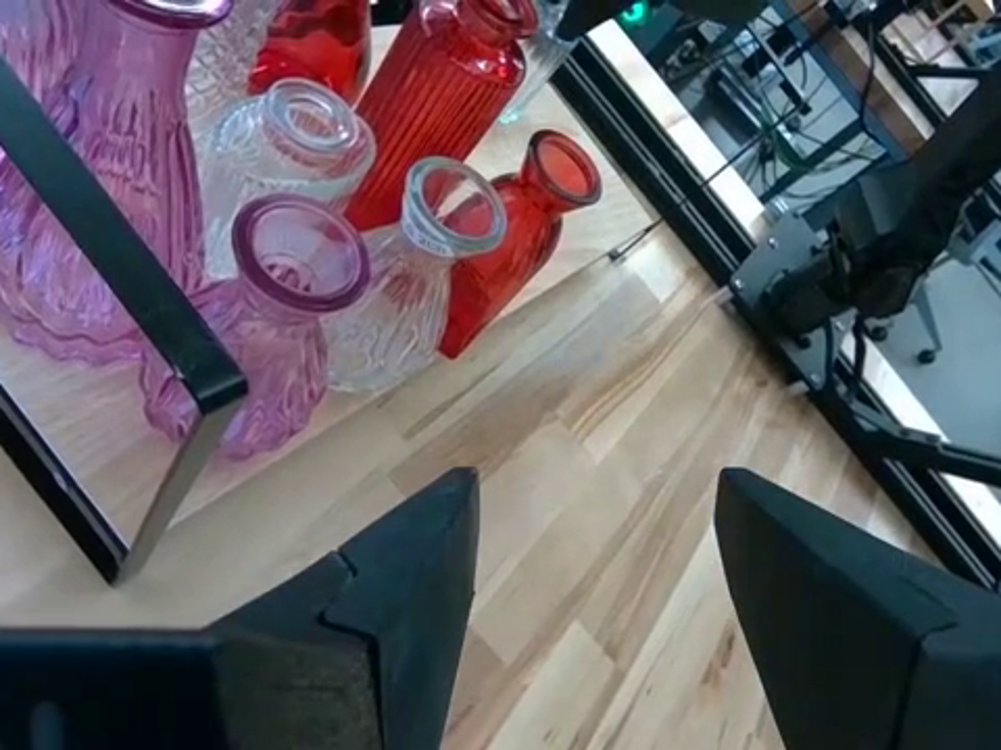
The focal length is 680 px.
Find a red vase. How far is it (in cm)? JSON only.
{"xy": [447, 80], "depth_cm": 26.8}
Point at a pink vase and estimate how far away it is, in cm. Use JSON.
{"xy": [303, 261], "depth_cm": 18.1}
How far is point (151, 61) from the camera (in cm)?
16.2
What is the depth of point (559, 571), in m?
0.38
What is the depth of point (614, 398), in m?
0.47
